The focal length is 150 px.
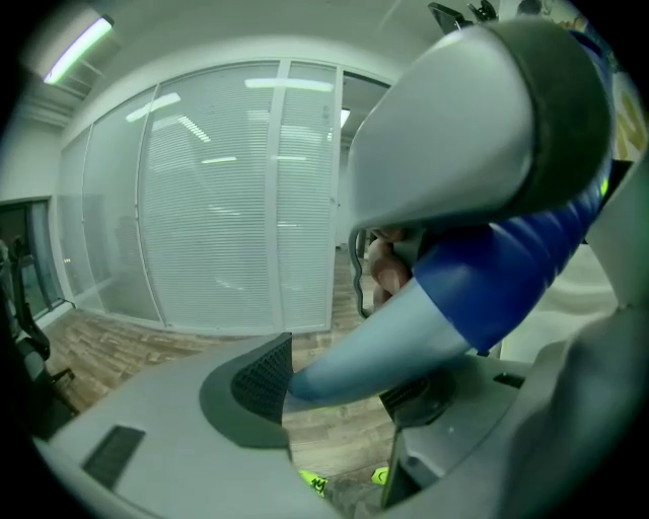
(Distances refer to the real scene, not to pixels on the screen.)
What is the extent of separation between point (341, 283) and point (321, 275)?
135.6 cm

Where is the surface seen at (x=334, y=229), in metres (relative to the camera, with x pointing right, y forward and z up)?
(0.042, 1.214, 0.239)

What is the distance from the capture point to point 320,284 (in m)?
1.321

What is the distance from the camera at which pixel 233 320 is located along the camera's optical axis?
1.244 m

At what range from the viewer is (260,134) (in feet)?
2.941

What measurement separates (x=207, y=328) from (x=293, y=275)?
3.464ft

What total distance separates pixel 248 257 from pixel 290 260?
13.18 inches

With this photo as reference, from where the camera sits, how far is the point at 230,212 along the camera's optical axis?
39.81 inches

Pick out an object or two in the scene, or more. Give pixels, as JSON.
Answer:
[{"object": "pale handle", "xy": [385, 324]}]

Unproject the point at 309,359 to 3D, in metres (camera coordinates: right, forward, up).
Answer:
(-0.159, 1.137, -0.837)

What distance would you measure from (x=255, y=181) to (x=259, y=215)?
252 mm

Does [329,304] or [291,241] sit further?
[329,304]

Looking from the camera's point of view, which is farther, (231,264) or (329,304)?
(329,304)

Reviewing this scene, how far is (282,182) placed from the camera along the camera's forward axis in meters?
1.038

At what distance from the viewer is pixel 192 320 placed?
1152 millimetres

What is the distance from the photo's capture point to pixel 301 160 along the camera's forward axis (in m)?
1.020

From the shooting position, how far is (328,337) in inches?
54.50
